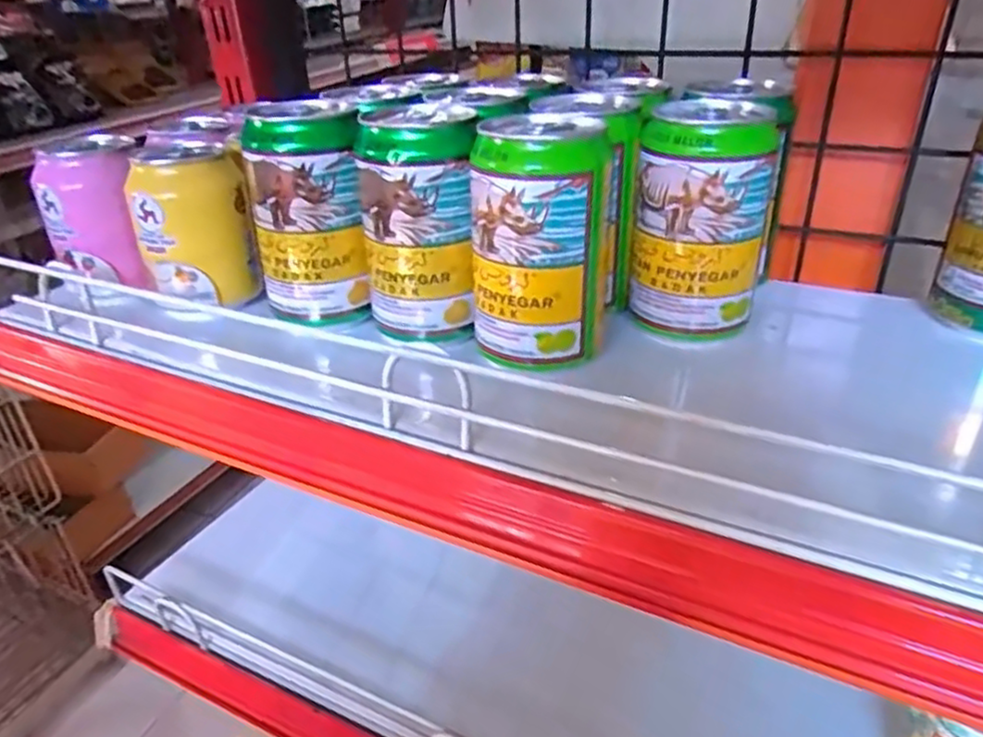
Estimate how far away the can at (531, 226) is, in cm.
32.8
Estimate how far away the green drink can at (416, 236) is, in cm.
35.9
